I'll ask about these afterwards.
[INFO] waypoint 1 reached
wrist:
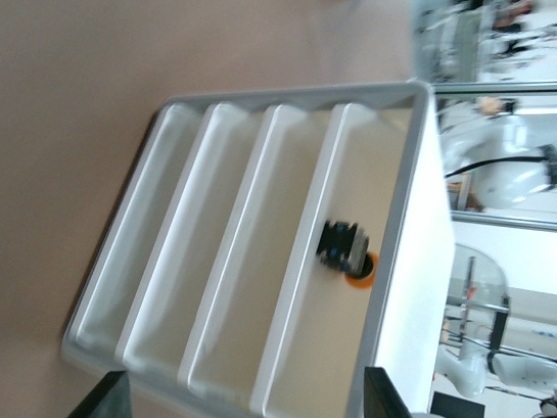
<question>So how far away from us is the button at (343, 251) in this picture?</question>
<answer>Approx. 314 mm.</answer>
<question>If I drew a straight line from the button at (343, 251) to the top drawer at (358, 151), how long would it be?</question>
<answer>Approx. 91 mm.</answer>
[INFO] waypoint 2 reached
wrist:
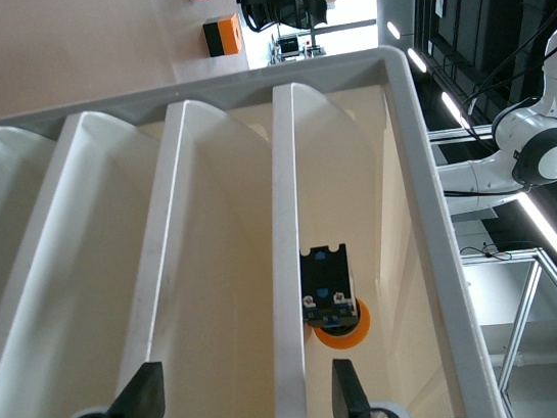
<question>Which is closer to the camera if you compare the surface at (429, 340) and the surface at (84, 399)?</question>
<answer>The surface at (429, 340).</answer>
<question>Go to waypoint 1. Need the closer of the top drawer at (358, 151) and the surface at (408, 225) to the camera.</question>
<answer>The surface at (408, 225).</answer>
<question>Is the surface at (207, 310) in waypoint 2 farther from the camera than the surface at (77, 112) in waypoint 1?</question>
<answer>No.</answer>
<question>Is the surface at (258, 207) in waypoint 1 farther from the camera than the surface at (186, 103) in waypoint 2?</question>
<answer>Yes.</answer>
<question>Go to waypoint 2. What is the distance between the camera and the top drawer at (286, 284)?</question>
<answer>Approx. 165 mm.</answer>
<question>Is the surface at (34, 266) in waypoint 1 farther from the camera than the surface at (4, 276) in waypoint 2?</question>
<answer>Yes.</answer>
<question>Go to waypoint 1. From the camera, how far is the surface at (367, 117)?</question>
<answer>Approx. 333 mm.</answer>
